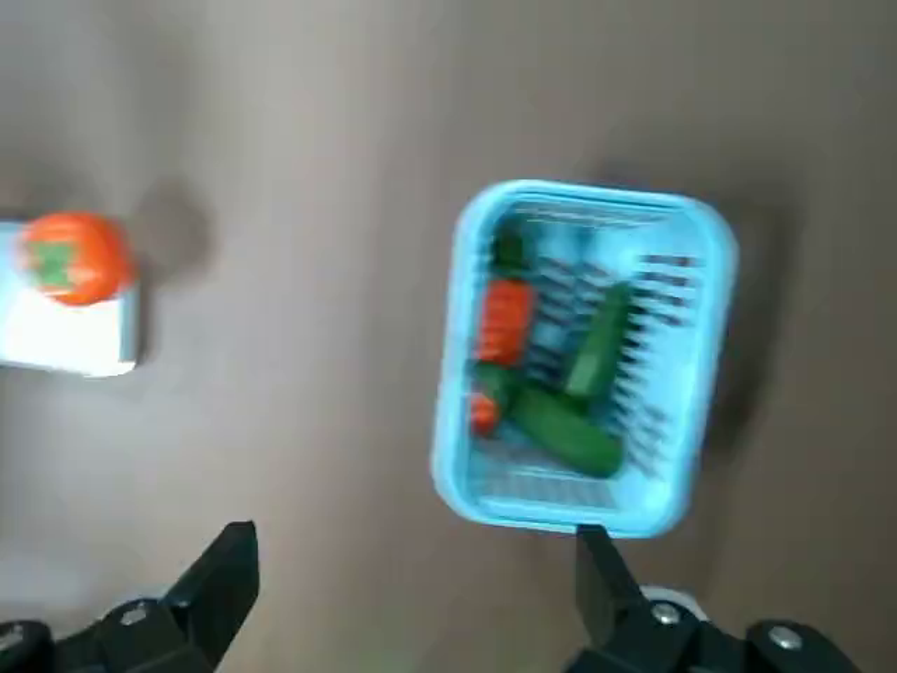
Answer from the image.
Quick check: fingertips to the blue plastic basket located at x=660, y=477, along the approach axis, how far? I need it in cm. 28.4
Which way is the blue plastic basket located at x=660, y=477, left or right of the gripper jaws? right
